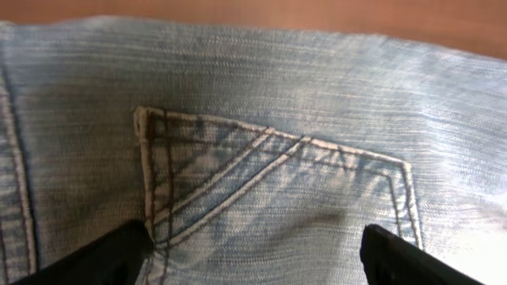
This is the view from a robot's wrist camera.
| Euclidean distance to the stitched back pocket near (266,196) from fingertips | 18 mm |
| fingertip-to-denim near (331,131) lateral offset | 34 mm to the right |
